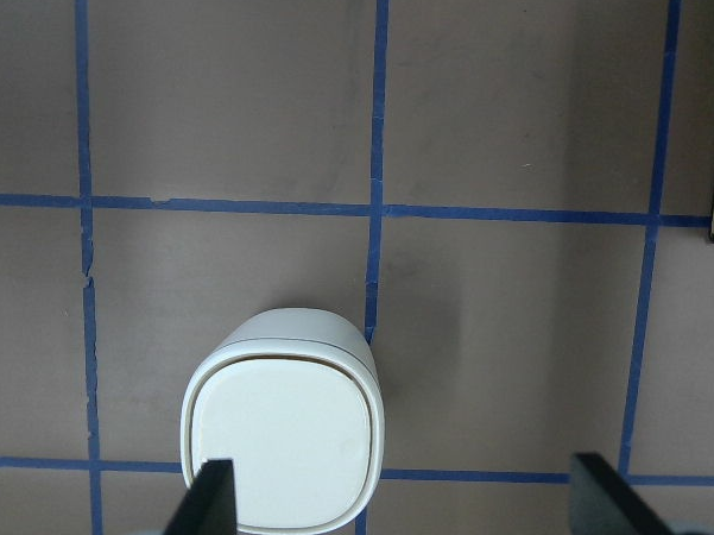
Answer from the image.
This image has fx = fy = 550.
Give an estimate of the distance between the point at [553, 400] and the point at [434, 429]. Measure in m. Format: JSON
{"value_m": 0.108}
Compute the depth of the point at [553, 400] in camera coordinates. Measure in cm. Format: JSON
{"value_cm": 48.6}
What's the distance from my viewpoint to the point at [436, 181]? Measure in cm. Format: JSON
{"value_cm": 45.6}
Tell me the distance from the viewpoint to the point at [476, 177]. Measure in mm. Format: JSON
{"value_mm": 455}
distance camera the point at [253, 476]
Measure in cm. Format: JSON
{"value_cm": 35.1}
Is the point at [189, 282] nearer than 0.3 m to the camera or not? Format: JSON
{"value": false}
